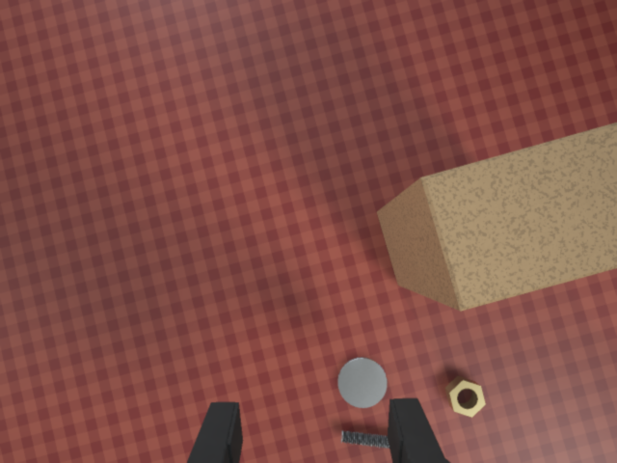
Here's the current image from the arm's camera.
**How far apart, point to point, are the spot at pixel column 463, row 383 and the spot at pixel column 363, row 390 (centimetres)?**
4

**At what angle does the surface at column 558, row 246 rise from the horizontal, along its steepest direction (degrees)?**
0

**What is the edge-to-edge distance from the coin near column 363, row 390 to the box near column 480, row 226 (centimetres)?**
3

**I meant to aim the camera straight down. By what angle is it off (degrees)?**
4

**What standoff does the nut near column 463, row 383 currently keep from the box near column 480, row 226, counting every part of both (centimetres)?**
4

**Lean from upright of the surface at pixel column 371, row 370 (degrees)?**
90

